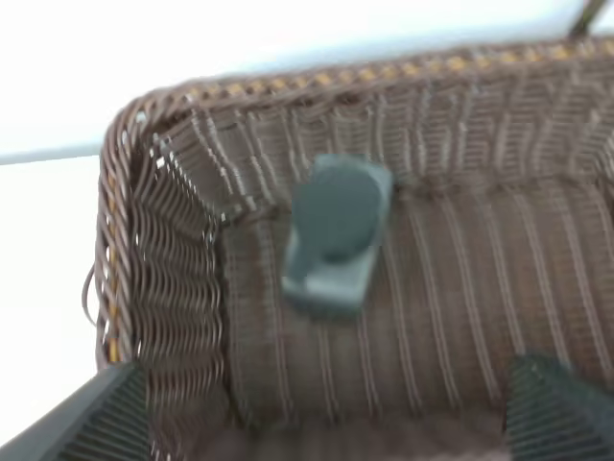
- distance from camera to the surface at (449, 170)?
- about 328 mm
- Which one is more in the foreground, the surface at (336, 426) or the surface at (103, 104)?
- the surface at (336, 426)
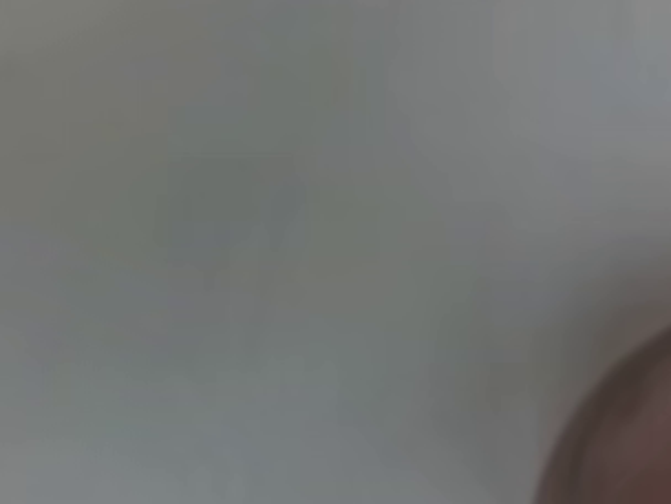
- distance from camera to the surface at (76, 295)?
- about 166 mm
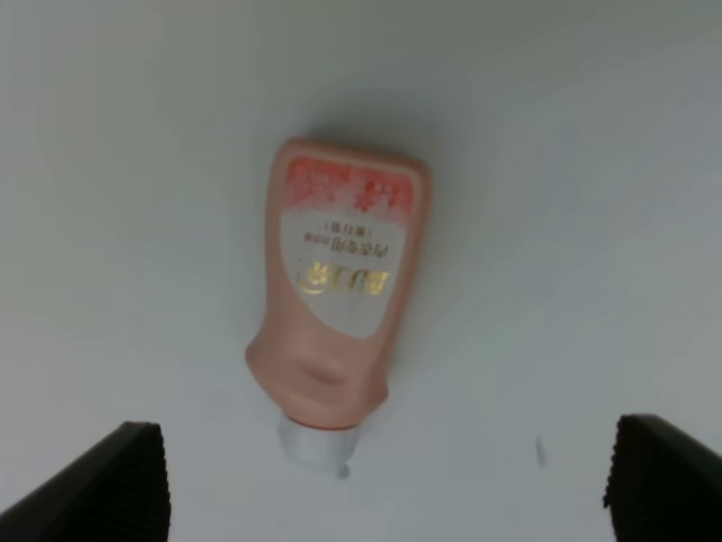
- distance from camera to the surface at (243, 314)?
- about 257 mm
